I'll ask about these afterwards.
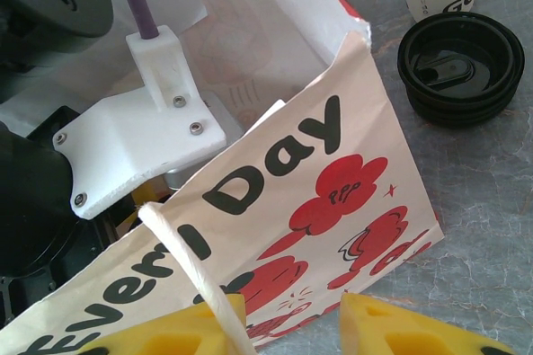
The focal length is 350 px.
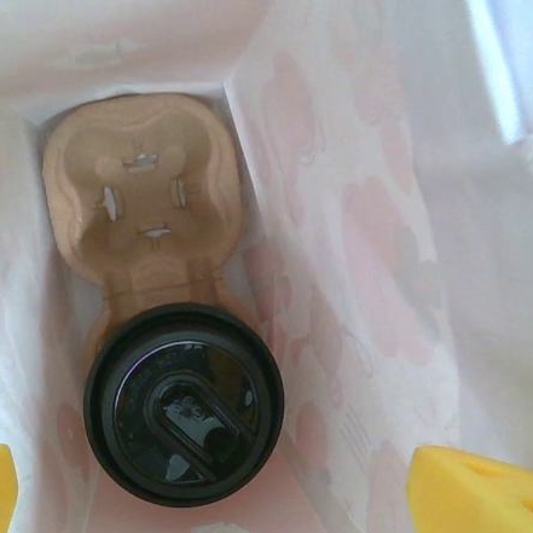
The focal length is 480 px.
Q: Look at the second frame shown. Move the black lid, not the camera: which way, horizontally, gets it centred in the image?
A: right
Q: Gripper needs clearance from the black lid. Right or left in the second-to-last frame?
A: left
